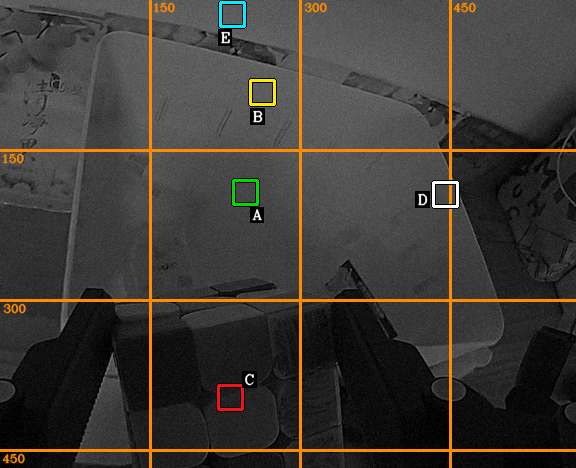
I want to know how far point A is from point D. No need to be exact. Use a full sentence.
Point A and point D are 18 centimetres apart.
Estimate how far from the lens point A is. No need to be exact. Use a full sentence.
The distance between the camera and point A comes out to 41 centimetres.
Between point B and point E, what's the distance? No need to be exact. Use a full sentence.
The 3D distance between point B and point E comes to 8 centimetres.
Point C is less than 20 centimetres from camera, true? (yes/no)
yes
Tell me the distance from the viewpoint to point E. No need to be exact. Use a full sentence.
Judging by eye, point E is 33 centimetres from the camera.
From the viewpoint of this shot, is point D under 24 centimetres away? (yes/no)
no
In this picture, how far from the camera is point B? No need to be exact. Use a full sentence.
The camera is separated from point B by 39 centimetres.
